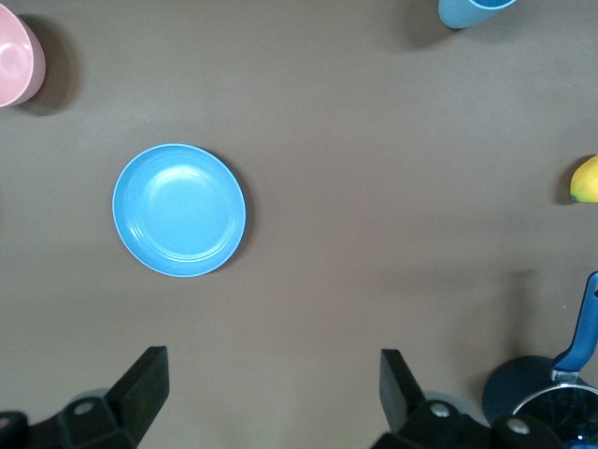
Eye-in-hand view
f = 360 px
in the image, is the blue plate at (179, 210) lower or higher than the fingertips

higher

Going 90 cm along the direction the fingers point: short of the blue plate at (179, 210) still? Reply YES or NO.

NO

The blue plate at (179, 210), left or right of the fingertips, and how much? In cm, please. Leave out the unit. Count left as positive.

+17.1

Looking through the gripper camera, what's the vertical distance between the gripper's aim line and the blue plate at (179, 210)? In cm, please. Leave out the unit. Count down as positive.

-3.7

